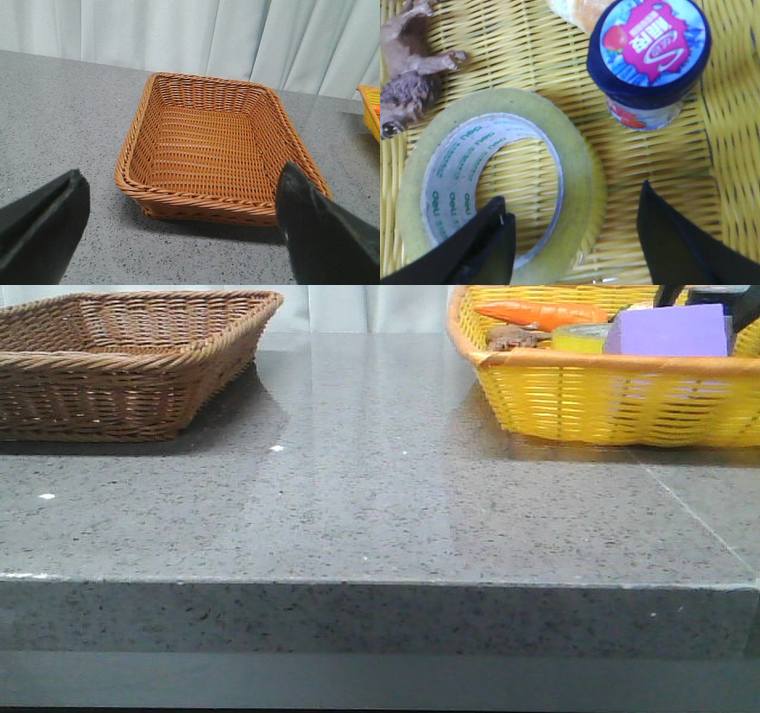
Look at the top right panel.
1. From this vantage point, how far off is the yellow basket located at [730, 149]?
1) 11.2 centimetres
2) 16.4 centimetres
2)
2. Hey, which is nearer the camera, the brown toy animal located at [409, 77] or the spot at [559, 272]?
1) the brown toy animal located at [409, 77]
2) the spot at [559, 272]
2)
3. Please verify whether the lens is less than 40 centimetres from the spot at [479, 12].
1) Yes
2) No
1)
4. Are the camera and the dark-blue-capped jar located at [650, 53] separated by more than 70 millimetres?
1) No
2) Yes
2)
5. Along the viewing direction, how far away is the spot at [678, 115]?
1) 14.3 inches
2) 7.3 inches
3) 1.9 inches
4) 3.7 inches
2)
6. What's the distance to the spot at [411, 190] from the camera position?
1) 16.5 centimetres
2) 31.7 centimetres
1)
